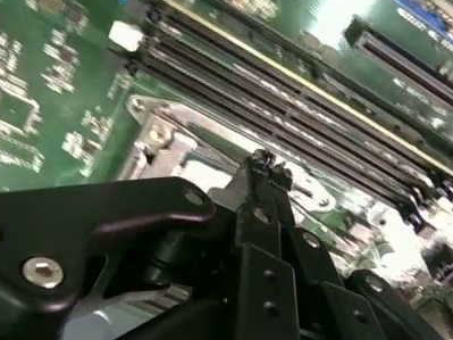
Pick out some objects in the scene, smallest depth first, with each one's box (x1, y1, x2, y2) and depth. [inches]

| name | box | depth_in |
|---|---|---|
| black expansion slot | [128, 45, 411, 209] | 7.0 |
| black expansion slot | [153, 30, 434, 199] | 7.5 |

